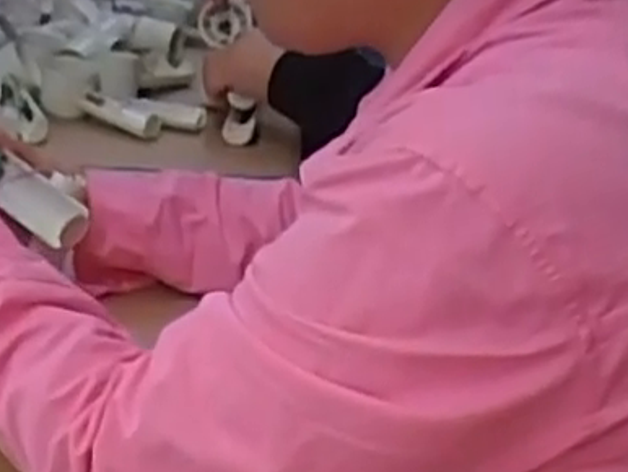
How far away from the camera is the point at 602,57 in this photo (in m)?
0.415

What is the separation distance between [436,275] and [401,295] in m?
0.015

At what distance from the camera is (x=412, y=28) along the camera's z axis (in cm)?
51.9

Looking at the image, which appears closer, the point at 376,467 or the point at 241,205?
the point at 376,467

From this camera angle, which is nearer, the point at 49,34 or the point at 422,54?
the point at 422,54

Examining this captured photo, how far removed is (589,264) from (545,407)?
59mm

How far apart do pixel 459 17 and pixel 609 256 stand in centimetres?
12.8

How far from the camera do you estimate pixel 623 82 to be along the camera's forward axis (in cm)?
40.9

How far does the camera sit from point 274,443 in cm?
41.6

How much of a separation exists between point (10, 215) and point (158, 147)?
0.382 metres

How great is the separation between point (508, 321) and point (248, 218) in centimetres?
38.7

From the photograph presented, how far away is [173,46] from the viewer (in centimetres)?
132.5

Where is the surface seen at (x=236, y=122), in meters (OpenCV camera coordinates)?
(-0.079, -0.115, 1.055)

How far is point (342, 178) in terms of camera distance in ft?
1.297

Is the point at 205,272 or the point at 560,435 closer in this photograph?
the point at 560,435

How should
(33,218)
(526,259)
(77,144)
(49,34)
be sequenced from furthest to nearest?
(49,34)
(77,144)
(33,218)
(526,259)

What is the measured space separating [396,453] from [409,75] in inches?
6.41

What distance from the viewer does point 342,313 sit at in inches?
15.43

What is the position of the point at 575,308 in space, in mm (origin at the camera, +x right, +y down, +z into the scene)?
(95, 26, 383)

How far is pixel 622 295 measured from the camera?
38.6 centimetres

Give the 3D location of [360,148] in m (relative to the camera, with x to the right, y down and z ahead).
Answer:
(0.019, -0.035, 0.422)

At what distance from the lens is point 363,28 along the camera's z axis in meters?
0.497

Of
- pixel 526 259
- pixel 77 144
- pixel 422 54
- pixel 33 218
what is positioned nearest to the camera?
pixel 526 259
